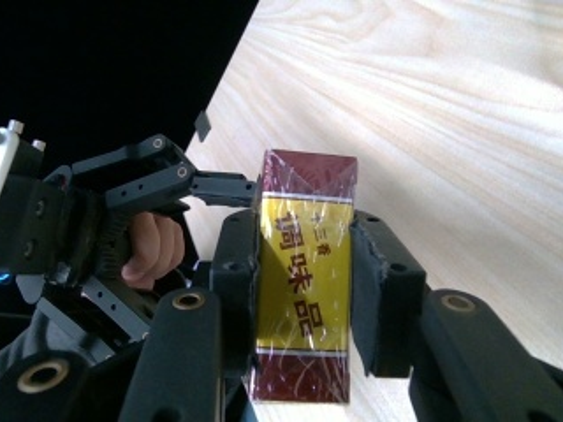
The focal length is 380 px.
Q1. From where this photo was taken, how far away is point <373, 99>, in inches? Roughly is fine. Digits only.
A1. 9

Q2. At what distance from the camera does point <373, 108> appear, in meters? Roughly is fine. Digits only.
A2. 0.24

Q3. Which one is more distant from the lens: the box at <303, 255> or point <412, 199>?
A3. point <412, 199>

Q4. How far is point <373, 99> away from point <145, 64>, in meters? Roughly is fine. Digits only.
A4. 0.83

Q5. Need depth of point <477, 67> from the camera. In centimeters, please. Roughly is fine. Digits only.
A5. 19

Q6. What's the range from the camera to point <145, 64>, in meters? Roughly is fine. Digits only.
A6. 0.91

